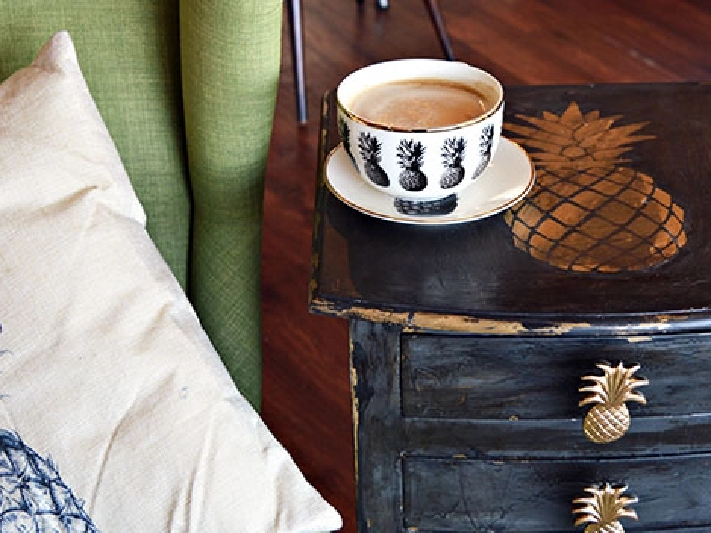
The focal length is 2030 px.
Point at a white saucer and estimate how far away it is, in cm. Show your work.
Position in the image: (469, 202)
Endpoints: (331, 191), (531, 185)
Size in pixels = √((531 - 331)² + (191 - 185)²) = 200 px
Actual size ≈ 14.2 cm
Distance from the camera = focal length × actual size / size in pixels = 2030 × 14.2 / 200 = 144.1 cm
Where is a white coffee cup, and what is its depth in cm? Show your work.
Position in the image: (420, 129)
Endpoints: (338, 120), (498, 137)
Size in pixels = √((498 - 338)² + (137 - 120)²) = 161 px
Actual size ≈ 11.1 cm
Distance from the camera = focal length × actual size / size in pixels = 2030 × 11.1 / 161 = 140.0 cm
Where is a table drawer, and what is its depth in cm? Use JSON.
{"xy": [573, 358], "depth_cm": 136.2}
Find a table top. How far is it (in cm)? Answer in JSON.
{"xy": [620, 223], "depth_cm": 140.6}
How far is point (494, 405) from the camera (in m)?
1.386
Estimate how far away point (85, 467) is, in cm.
134.4
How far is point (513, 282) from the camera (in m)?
1.354
